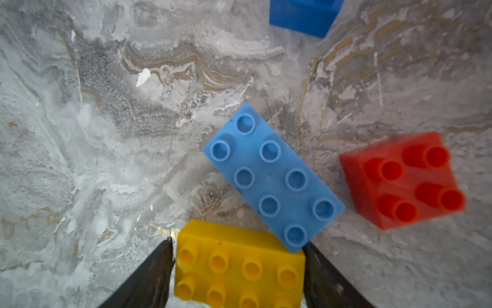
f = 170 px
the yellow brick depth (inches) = 3.2
